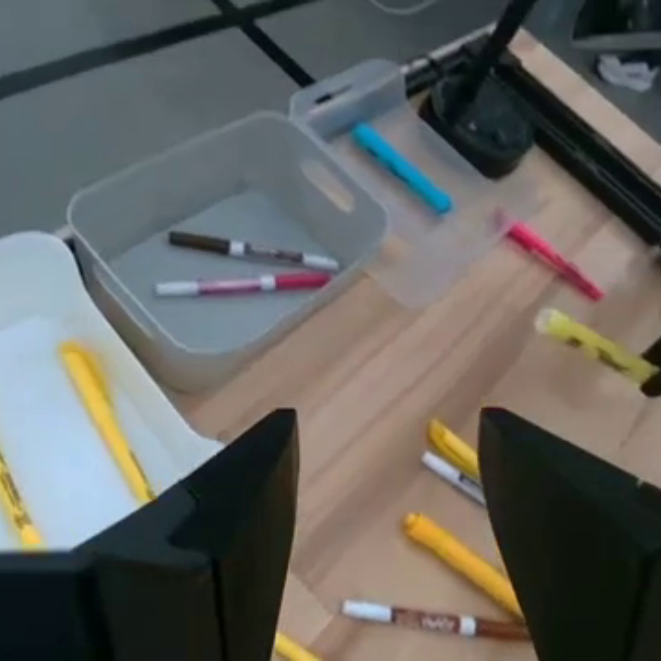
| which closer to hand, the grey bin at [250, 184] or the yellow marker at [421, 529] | yellow marker |
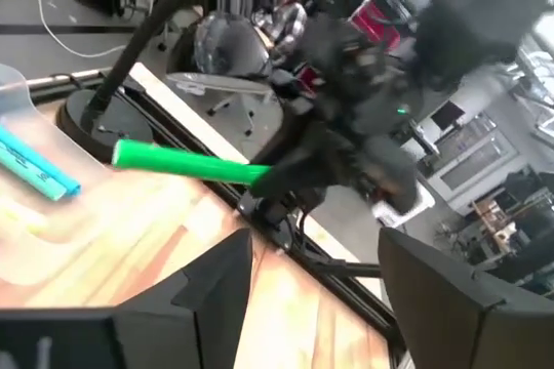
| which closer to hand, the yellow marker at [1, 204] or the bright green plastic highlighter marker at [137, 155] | bright green plastic highlighter marker |
